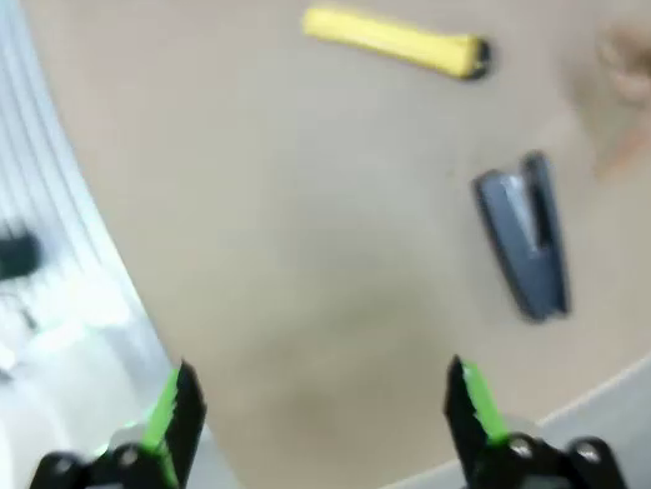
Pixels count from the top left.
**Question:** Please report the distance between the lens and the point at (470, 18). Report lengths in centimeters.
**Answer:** Somewhere near 31.9 cm.

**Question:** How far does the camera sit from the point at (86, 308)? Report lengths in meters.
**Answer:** Depth: 0.510 m.

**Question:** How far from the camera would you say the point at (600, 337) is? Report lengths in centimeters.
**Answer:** I'd estimate 33.5 cm.

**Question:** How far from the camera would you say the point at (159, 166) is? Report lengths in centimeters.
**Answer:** Around 34.3 cm.

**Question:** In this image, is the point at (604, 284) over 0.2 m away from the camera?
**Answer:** yes

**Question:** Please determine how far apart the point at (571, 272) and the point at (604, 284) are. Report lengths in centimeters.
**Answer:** I'd say 3.6 cm.

